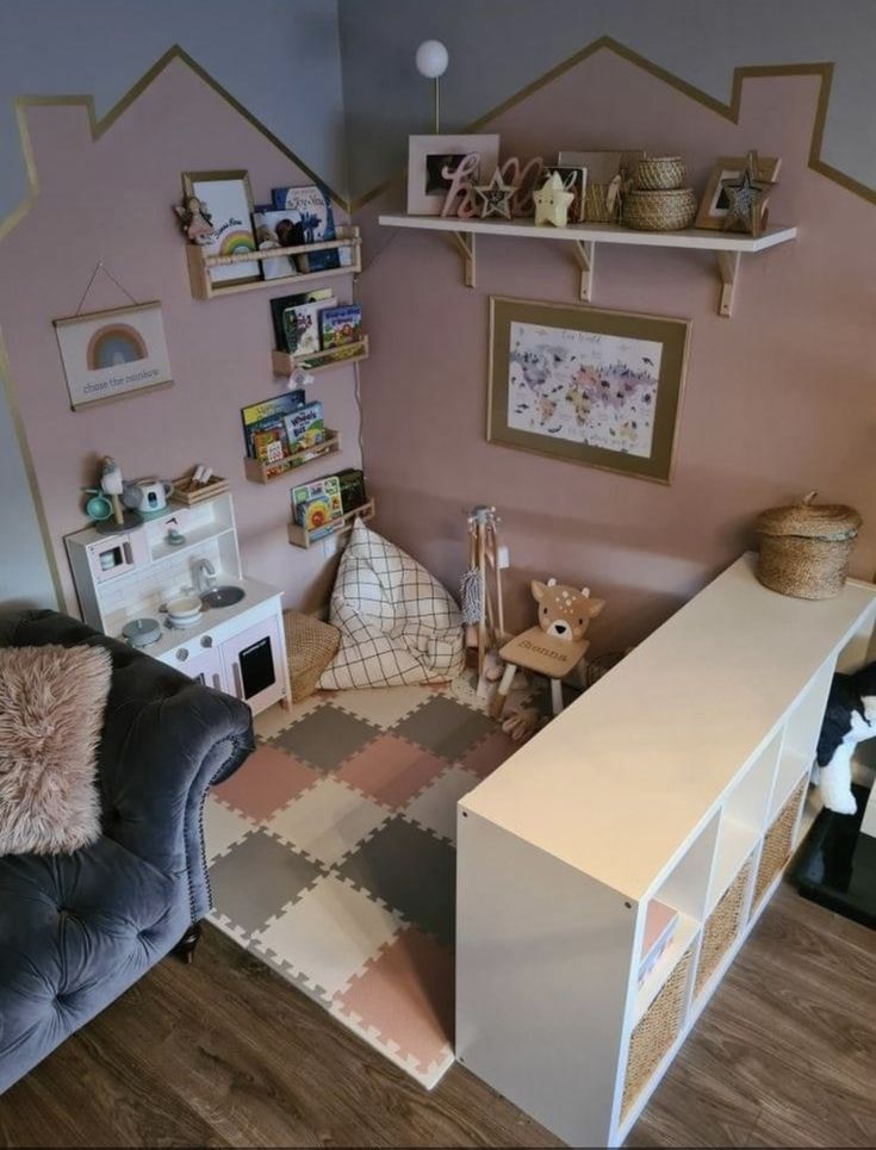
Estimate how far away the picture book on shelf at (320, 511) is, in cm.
342.4
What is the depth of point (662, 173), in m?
2.26
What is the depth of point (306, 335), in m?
3.12
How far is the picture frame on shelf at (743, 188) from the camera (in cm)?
228.9
